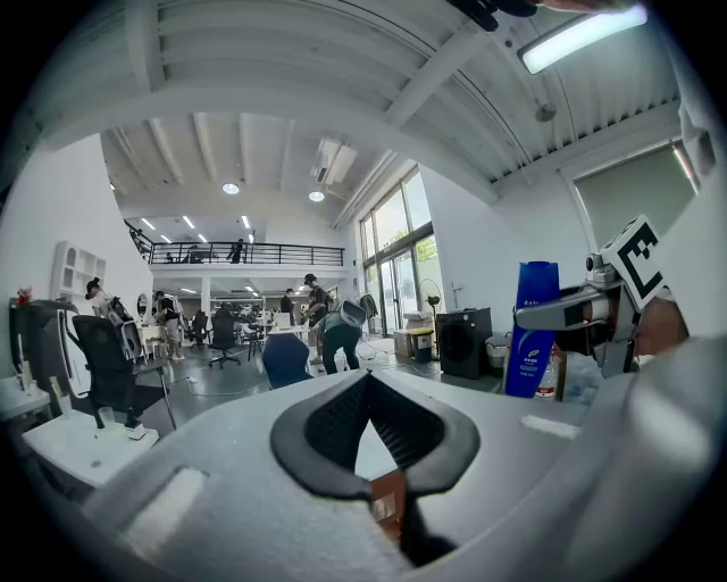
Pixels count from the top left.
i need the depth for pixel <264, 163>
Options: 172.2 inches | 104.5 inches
172.2 inches
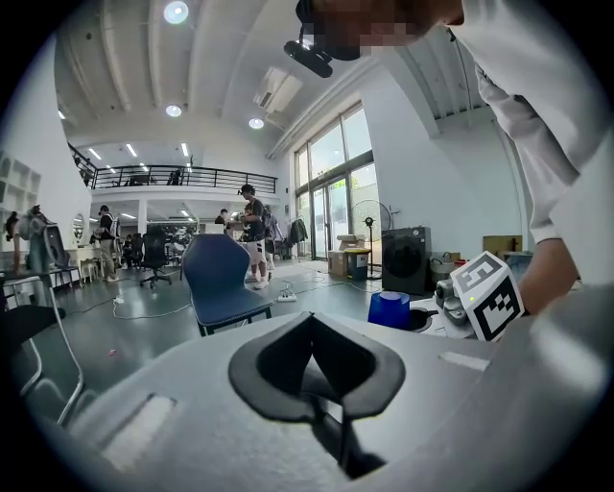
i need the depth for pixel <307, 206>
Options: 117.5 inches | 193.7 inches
193.7 inches
